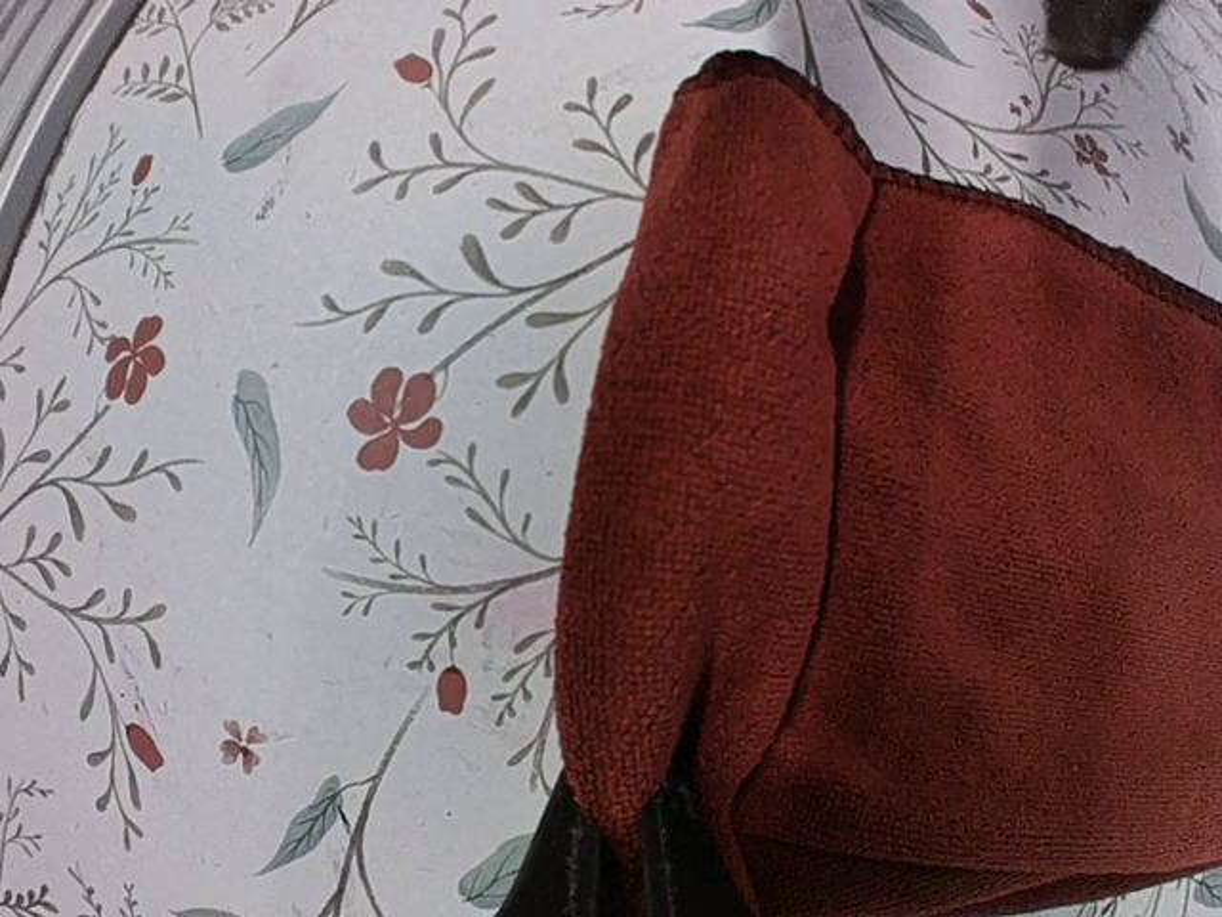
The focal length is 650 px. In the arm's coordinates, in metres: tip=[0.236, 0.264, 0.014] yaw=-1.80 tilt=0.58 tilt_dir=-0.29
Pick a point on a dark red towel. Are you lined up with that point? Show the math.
Dark red towel: at (898, 524)
Spot straight below the gripper: (622, 787)
Gap right in the image ≈ 0.045 m
Gap up in the image ≈ 0.040 m
Image right, in the arm's axes = (cos(yaw), sin(yaw)) = (cos(-1.80), sin(-1.80)) = (-0.227, -0.974)
Image up, in the arm's axes = (-sin(yaw), cos(yaw)) = (0.974, -0.227)
Move = gap right × image right + gap up × image up = 0.045 × (-0.227, -0.974) + 0.040 × (0.974, -0.227) = (0.029, -0.053) m
Goal = tip + move = (0.236, 0.264) + (0.029, -0.053) = (0.265, 0.211) m
Length of the move = √(0.029² + (-0.053)²) = 0.060 m
Lined up (within 0.02 m)? 0.060 ≥ 0.02, so no
